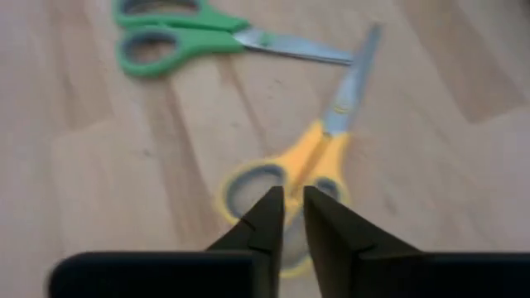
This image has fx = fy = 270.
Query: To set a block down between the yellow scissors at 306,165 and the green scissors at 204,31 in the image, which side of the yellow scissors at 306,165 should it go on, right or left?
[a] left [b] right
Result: [a] left
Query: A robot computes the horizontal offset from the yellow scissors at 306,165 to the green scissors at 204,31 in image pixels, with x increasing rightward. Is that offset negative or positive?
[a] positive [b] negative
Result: [b] negative
